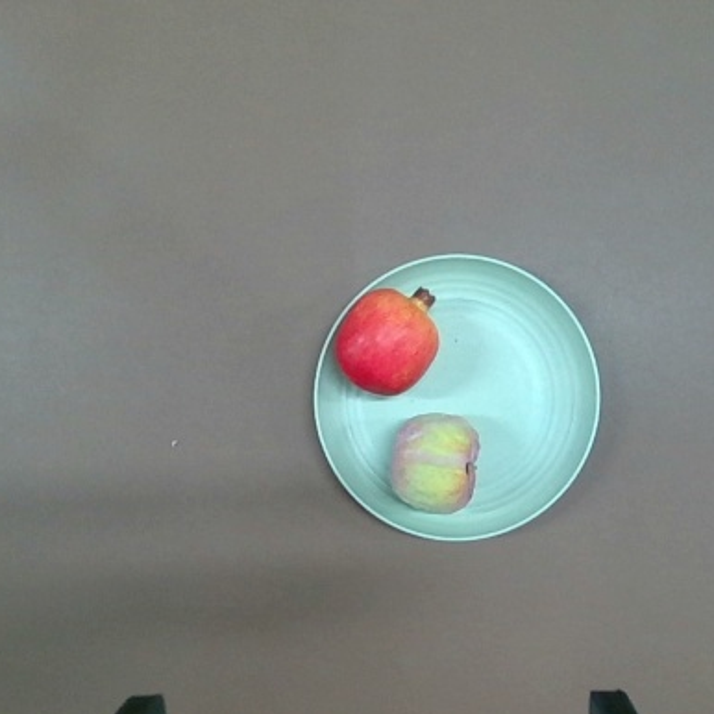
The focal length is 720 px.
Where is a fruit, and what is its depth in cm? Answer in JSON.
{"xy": [387, 341], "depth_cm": 51.6}
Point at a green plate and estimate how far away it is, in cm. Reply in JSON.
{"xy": [515, 369], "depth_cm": 58.2}
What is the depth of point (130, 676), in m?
0.611
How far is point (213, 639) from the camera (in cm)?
60.7
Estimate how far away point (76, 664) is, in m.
0.611
